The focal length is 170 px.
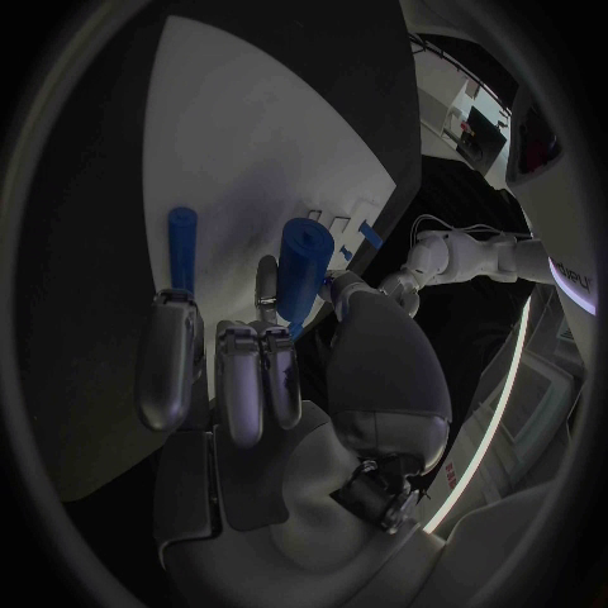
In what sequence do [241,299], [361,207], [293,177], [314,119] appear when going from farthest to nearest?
[361,207] > [241,299] > [293,177] > [314,119]

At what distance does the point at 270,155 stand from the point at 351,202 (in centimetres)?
14.6

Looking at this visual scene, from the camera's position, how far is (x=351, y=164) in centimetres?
14.8

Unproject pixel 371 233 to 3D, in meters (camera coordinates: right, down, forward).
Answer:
(0.117, -0.091, 0.256)

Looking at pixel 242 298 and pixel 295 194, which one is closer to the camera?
pixel 295 194

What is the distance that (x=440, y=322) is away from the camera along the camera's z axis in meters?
0.77

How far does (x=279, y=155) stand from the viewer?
0.09 metres

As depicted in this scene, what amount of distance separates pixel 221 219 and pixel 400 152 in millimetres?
289

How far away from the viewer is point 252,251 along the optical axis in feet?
0.44

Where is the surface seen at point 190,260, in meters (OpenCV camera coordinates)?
(-0.056, -0.018, 0.076)

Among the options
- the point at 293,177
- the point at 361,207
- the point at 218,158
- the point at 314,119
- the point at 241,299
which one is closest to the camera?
the point at 218,158

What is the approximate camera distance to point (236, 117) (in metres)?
0.06

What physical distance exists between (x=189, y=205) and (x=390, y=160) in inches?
10.64

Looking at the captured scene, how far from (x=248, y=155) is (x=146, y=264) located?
7.6 centimetres

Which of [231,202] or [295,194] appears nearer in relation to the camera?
[231,202]

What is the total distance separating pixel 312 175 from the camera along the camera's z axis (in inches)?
4.88

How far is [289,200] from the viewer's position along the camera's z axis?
4.94 inches

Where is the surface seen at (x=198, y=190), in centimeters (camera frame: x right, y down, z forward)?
(-5.2, -4.6, 7.1)

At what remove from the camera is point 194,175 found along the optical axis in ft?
0.21

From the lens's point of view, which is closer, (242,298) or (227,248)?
(227,248)

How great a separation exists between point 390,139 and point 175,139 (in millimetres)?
239

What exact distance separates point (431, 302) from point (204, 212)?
3.495ft

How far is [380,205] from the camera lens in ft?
0.99
